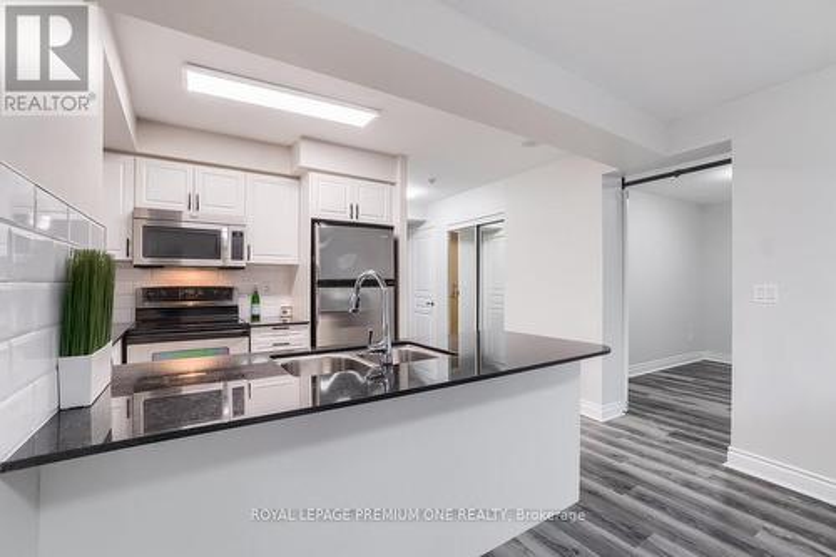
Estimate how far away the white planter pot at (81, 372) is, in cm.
102.1
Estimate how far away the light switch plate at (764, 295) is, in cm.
254.9
